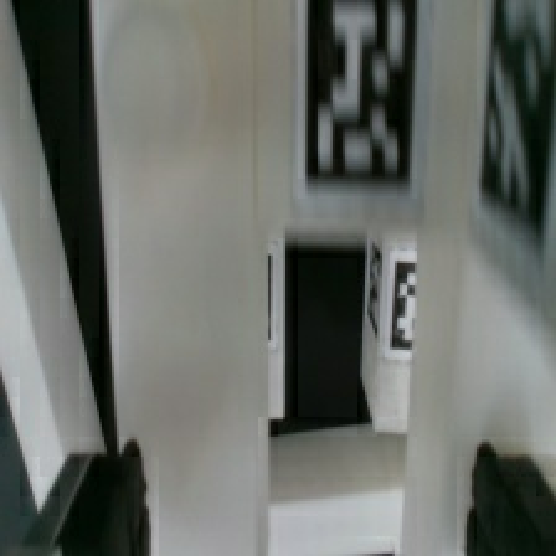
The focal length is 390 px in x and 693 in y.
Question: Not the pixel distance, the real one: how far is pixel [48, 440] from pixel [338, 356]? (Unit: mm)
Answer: 137mm.

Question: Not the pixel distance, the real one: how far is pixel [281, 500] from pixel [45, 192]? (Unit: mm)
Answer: 136mm.

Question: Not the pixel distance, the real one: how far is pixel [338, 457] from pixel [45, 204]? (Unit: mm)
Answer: 153mm.

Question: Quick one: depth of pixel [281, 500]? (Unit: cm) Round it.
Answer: 18cm.

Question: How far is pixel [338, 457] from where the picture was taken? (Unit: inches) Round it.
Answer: 7in.

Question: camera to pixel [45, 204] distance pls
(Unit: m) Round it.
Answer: 0.18m.

